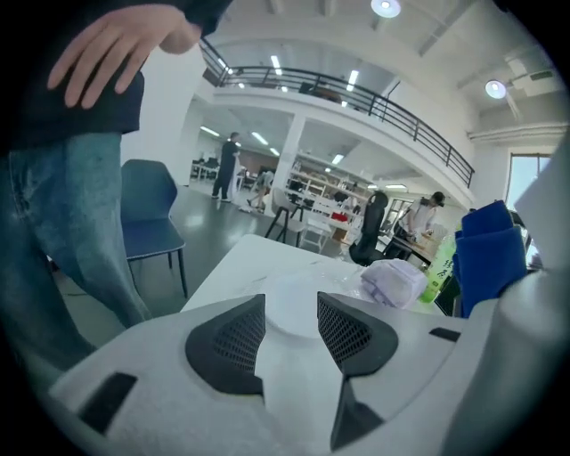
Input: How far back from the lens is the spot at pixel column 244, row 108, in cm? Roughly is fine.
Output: ~249 centimetres
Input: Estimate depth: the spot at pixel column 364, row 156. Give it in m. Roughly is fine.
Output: ~3.36 metres
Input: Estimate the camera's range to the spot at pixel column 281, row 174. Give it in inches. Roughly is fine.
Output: ~106 inches
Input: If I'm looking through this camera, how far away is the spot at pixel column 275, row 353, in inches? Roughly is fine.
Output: ~5 inches
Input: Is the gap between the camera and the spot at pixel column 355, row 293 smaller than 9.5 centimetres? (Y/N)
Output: N
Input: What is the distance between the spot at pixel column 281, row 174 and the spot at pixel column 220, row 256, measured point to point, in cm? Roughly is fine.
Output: ~205 centimetres
